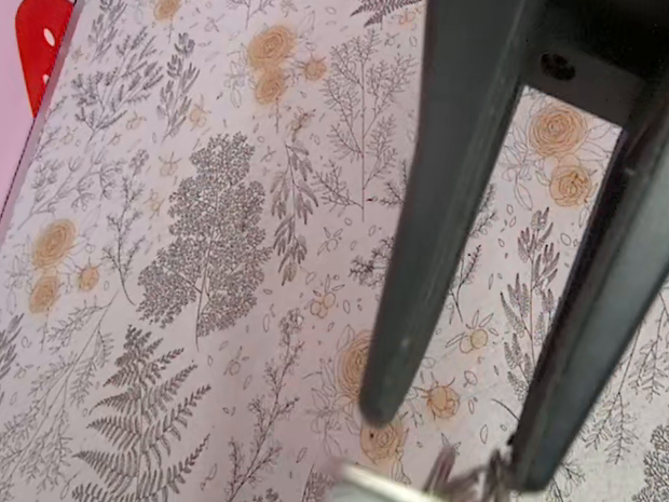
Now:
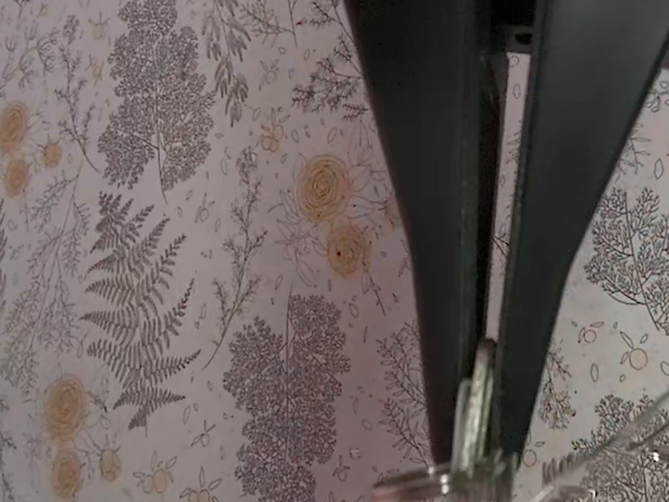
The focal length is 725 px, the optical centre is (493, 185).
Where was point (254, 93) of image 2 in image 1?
[311, 257]
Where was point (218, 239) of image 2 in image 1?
[245, 397]
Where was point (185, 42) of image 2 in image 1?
[251, 196]
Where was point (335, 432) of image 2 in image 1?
out of view
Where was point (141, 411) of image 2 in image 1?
out of view
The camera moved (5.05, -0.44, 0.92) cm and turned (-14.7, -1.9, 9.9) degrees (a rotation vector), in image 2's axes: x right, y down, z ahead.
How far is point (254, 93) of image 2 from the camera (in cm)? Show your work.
In image 1: (311, 257)
Lens distortion: small
With the camera's turn undone = (311, 257) rotated by (14.7, 1.9, -9.9) degrees = (335, 99)
Shift in x = 335 − 254 = 81 px
Pixels from centre = 335 − 493 = -158 px
Depth = (focal length × move right − pixels from centre × move ahead) / shift = (725 × 5.05 − (-158) × 0.92) / 81 = (3661.25 − (-145.36)) / 81 = 3806.61 / 81 = 47.0 cm
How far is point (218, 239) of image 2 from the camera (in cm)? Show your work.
In image 1: (245, 397)
Lens distortion: small, but non-square pixels can throw off triangulation
Depth ≈ 46.8 cm
